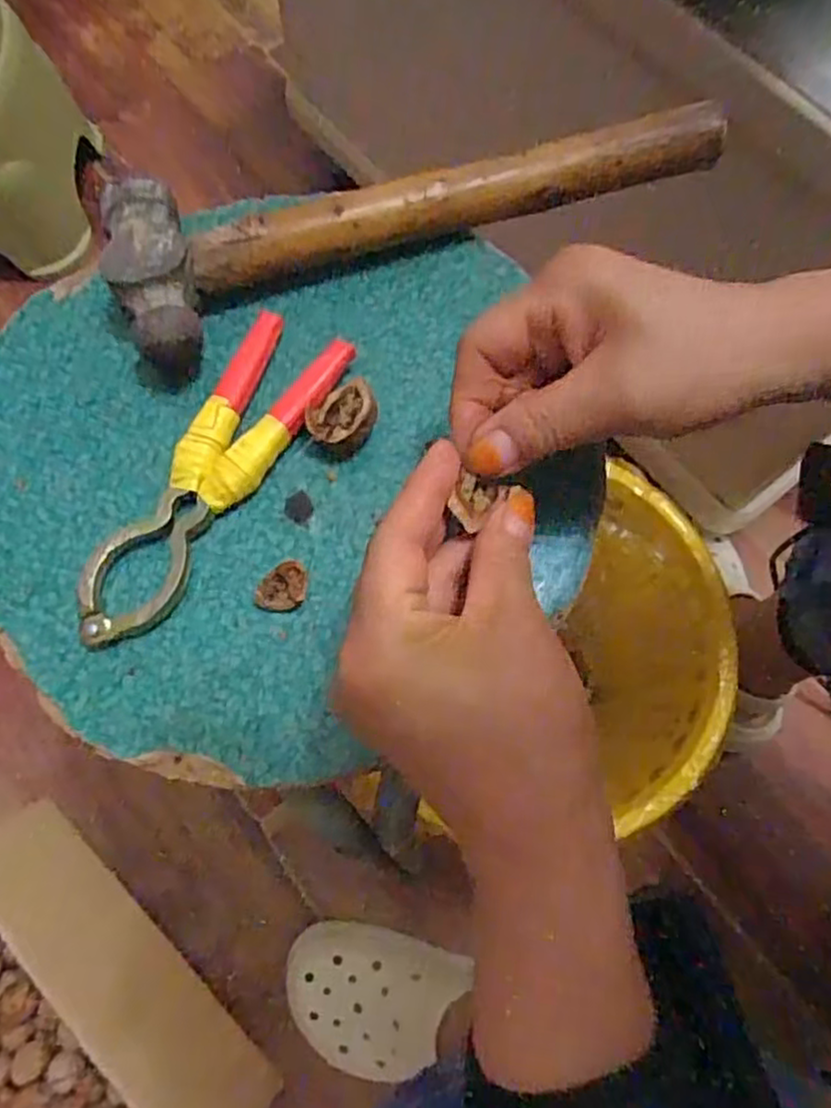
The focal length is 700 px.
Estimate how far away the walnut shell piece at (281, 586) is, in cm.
28.9
